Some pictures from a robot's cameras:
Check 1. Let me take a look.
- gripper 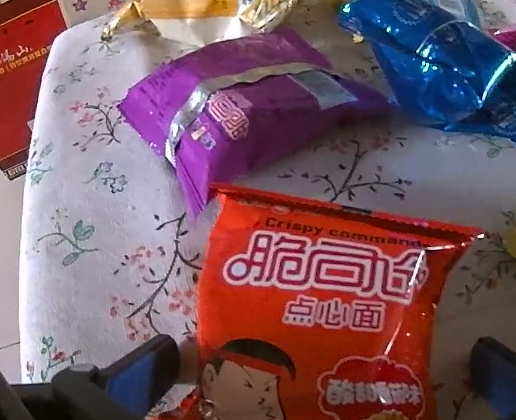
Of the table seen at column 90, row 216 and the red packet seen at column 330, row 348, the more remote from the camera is the table.
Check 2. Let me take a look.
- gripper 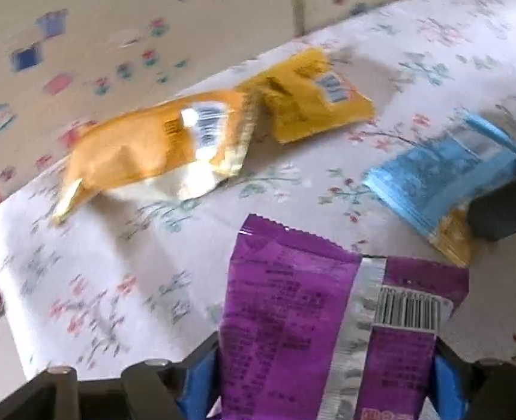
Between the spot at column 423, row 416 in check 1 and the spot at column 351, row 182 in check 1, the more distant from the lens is the spot at column 351, row 182 in check 1.
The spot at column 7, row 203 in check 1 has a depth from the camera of 594 millimeters.
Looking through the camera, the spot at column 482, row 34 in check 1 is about 160 millimeters away.
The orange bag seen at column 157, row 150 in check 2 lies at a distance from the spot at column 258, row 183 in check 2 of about 60 millimeters.
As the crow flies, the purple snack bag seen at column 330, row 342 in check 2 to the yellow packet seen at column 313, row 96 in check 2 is 180 millimeters.
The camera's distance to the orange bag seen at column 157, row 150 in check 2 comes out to 228 millimeters.
